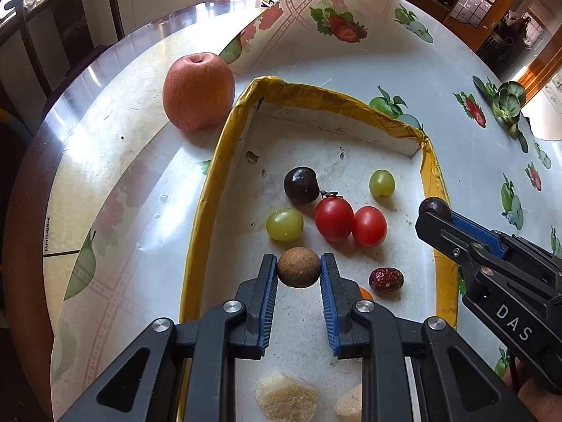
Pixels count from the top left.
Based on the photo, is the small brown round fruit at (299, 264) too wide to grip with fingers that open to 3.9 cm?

no

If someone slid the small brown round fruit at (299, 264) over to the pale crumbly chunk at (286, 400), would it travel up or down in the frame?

down

